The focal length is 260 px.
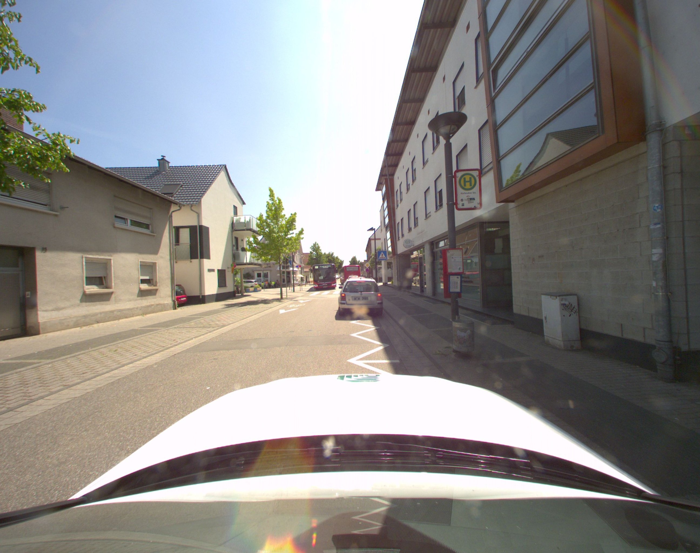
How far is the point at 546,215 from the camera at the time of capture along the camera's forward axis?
542 cm

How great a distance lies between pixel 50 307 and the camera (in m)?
8.64

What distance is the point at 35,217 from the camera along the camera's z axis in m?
8.31

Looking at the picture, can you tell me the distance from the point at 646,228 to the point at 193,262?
2075 cm

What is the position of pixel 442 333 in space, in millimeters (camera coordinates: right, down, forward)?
(2168, 1445, 6498)

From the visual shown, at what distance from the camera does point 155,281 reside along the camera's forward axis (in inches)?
532

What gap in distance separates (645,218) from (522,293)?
3.10 meters

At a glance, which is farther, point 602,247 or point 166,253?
point 166,253

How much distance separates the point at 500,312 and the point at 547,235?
355 centimetres

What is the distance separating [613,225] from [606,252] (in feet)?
1.38

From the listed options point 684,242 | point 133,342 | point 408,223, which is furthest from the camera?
point 408,223

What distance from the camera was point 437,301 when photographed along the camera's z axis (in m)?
12.7

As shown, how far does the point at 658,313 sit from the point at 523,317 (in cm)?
306

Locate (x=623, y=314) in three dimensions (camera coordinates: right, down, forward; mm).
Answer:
(4061, 587, 3956)

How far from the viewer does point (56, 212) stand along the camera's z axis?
895 cm

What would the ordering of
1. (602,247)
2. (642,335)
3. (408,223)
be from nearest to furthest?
(642,335)
(602,247)
(408,223)

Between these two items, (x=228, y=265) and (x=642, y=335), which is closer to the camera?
(x=642, y=335)

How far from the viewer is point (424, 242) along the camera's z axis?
15.0 meters

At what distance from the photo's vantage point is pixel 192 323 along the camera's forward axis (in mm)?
10140

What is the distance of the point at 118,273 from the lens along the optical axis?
442 inches

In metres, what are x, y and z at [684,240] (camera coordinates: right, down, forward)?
(4.20, -0.43, 3.34)

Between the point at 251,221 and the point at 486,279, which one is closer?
the point at 486,279

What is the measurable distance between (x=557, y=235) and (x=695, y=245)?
74.4 inches
